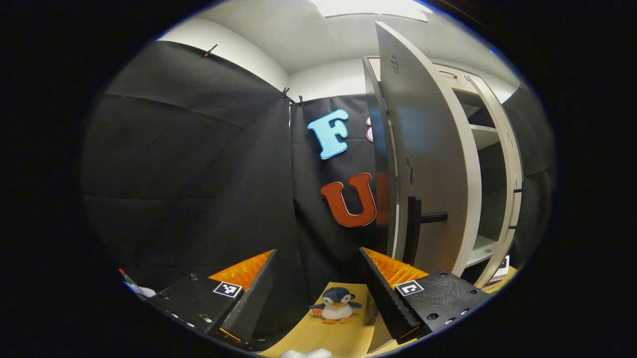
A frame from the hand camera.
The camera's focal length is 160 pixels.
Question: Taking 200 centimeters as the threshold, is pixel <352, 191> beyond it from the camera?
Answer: Nope.

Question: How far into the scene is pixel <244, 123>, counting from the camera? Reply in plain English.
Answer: The camera is separated from pixel <244, 123> by 64.1 centimeters.

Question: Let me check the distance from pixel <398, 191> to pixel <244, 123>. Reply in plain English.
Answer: The direct distance between pixel <398, 191> and pixel <244, 123> works out to 70.1 centimeters.

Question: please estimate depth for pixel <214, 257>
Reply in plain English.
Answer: Pixel <214, 257> appears at a camera distance of 47.7 centimeters.

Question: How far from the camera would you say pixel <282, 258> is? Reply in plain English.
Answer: The z-distance from the camera to pixel <282, 258> is 83.0 centimeters.

